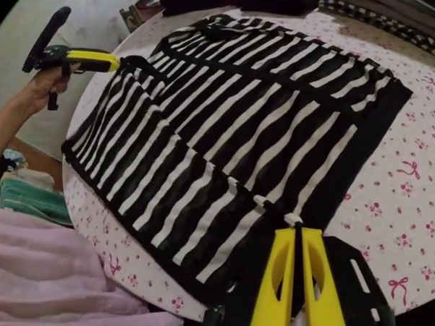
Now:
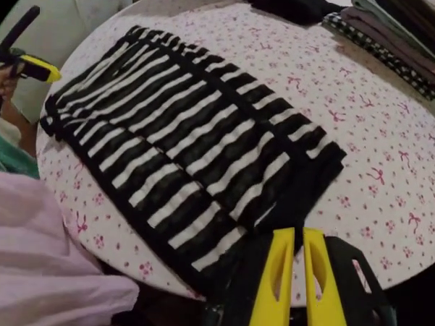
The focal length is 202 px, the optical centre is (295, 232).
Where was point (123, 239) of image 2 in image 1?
[153, 277]
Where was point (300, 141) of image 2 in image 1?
[314, 149]
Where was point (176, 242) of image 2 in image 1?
[201, 278]
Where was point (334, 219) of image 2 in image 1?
[363, 231]
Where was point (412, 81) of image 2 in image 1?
[431, 49]
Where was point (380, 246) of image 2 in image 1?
[420, 255]
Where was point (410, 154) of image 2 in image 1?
out of view
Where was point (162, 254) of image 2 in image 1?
[190, 289]
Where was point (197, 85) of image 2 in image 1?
[199, 108]
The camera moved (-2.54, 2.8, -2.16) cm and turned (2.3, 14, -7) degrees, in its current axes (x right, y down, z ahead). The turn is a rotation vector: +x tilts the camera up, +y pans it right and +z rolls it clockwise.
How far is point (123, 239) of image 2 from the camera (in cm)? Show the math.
Same point in image 1: (153, 277)
Lens distortion: too large to triangulate
Depth ≈ 17.2 cm
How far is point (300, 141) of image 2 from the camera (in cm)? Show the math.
Same point in image 1: (314, 149)
Lens distortion: too large to triangulate
Depth ≈ 23.4 cm
